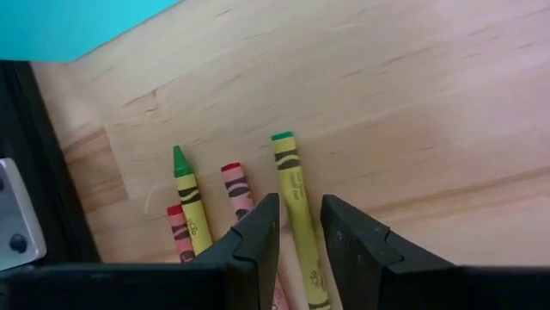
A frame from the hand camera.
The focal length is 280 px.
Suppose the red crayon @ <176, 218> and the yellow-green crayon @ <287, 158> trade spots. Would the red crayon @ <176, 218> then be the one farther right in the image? yes
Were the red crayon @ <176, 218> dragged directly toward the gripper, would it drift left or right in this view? right
